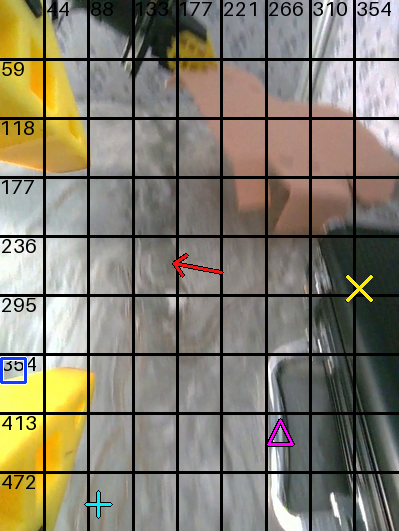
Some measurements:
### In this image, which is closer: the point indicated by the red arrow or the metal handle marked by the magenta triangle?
metal handle marked by the magenta triangle

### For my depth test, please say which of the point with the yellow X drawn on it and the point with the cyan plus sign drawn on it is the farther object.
point with the yellow X drawn on it

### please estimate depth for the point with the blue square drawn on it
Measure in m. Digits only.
0.212

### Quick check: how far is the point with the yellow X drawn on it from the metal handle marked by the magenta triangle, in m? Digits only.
0.100

